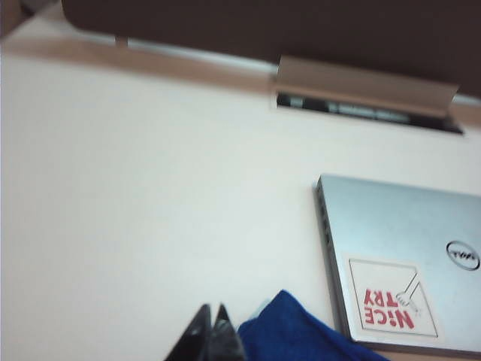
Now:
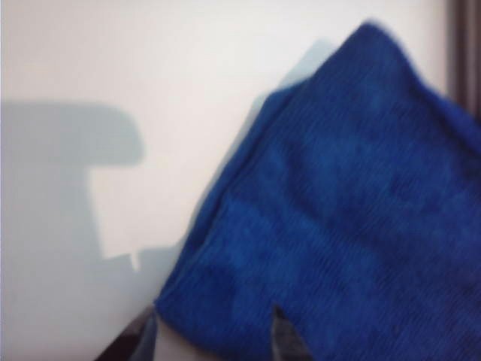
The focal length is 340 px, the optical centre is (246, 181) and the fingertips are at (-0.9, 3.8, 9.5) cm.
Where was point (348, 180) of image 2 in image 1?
out of view
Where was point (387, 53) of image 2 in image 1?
[290, 301]
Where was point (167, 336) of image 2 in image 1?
out of view
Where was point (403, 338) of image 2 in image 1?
out of view
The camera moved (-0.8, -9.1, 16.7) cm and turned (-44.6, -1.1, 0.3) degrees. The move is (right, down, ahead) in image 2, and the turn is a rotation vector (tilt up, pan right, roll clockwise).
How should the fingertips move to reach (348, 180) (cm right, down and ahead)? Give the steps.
In image 1: out of view, so can't triangulate
Estimated depth ~ 14.6 cm
Right of the camera = (x - centre x) * depth / focal length = (348 - 246) * 14.6 / 340 = 4.4 cm
Down from the camera = (y - centre y) * depth / focal length = (180 - 181) * 14.6 / 340 = 0.0 cm
Offset = (right, down, depth) - fingertips = (4.4, 0.0, 14.6) - (-0.9, 3.8, 9.5) = (5.3, -3.8, 5.1) cm
Would closing now pinch that exact spot? no
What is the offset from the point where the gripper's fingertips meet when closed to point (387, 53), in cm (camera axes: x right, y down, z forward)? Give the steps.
In image 1: (290, 301)
Lens distortion: small
With the camera's turn undone = (290, 301) rotated by (44.6, 1.1, -0.3) degrees = (299, 21)
Disparity in x = 299 - 387 = -88 px
Pixels from centre = 299 - 246 = 53 px
Depth = (focal length * move right - pixels from centre * move ahead) / disparity = (340 * (-0.8) - 53 * 16.7) / (-88) = (-272 - 885.1) / (-88) = -1157.1 / (-88) = 13.1 cm
Right of the camera = (x - centre x) * depth / focal length = (387 - 246) * 13.1 / 340 = 5.4 cm
Down from the camera = (y - centre y) * depth / focal length = (53 - 181) * 13.1 / 340 = -4.9 cm
Offset = (right, down, depth) - fingertips = (5.4, -4.9, 13.1) - (-0.9, 3.8, 9.5) = (6.3, -8.7, 3.6) cm
Would closing now pinch that exact spot? no
